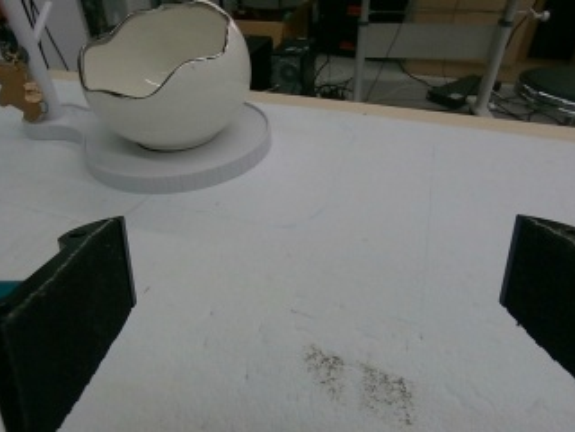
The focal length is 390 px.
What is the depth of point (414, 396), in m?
0.17
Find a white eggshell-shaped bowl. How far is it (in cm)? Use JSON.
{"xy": [159, 54], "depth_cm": 35.5}
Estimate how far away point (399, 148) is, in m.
0.34
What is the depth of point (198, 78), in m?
0.27
